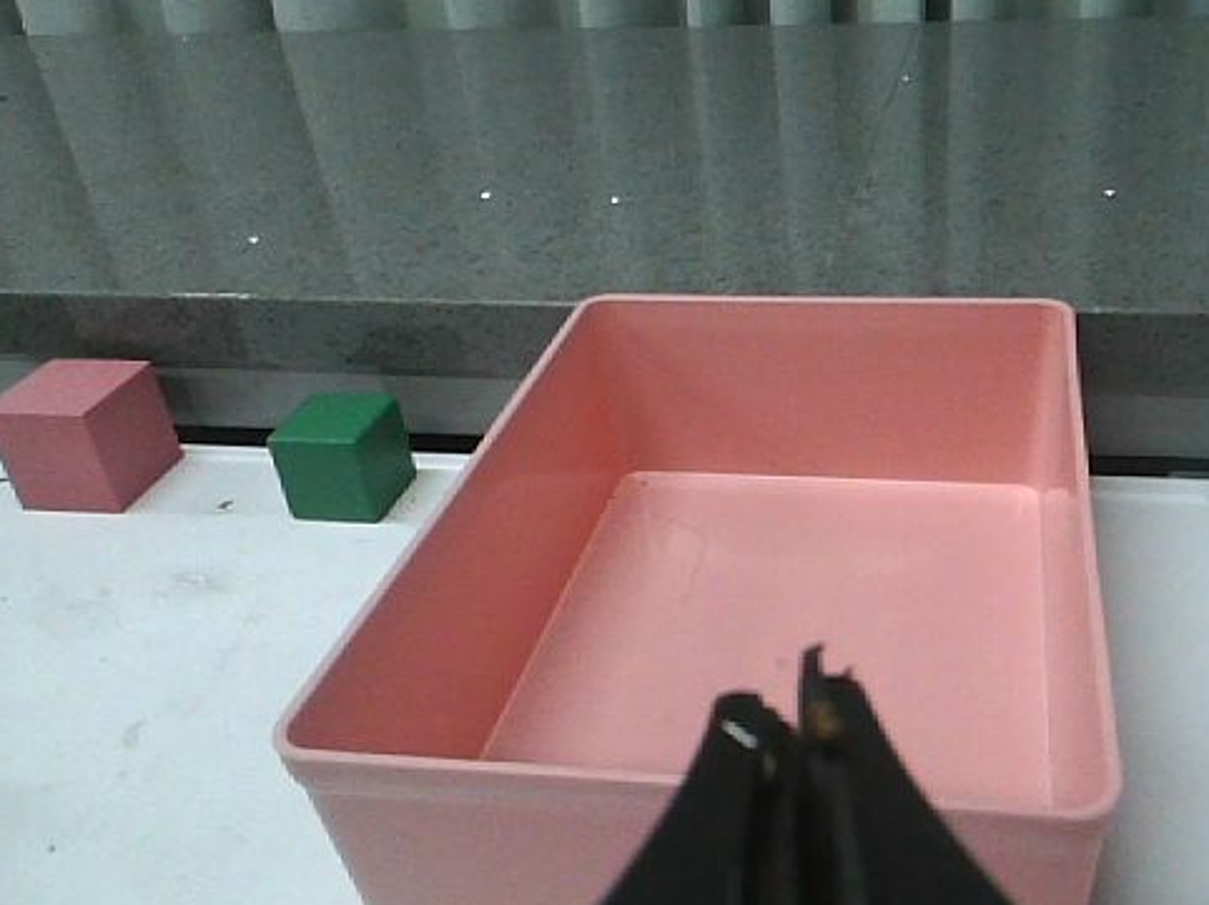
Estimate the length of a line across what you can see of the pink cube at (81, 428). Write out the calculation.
Actual size ~ 9.5 cm
Endpoints: (50, 361), (121, 510)
Size in the image = sqrt((121 - 50)**2 + (510 - 361)**2) = 165 px
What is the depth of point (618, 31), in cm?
118.2
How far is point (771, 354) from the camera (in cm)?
61.1
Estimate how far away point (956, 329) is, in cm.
58.7
